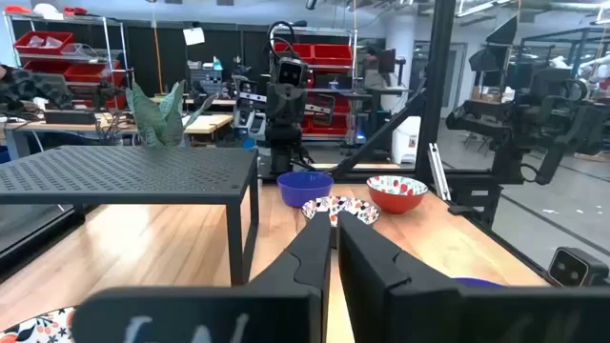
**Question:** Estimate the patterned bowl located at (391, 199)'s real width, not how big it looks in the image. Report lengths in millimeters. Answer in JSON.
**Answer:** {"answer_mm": 100}

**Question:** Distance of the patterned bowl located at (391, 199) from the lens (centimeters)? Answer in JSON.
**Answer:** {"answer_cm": 59}

